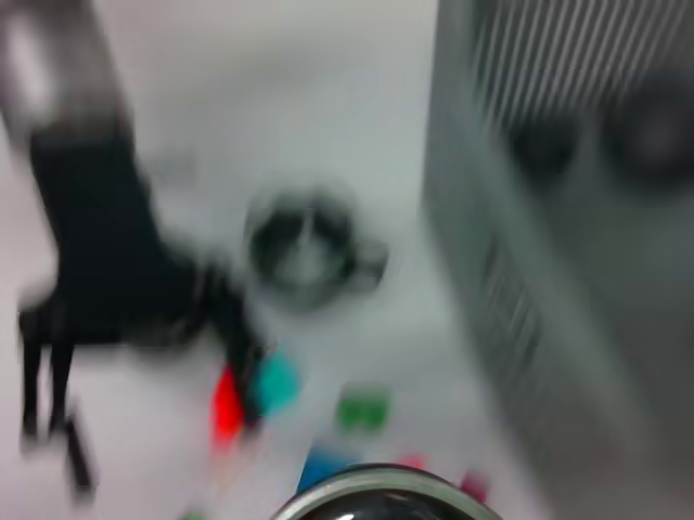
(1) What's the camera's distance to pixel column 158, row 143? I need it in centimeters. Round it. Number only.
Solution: 51
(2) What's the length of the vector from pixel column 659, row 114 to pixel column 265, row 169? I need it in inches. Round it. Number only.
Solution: 11
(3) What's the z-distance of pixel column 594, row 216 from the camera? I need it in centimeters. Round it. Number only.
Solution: 47
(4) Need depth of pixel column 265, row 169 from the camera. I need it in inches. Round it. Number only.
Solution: 20
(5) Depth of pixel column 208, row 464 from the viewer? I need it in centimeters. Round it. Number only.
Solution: 40
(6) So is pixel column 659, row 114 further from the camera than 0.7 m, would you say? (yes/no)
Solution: no
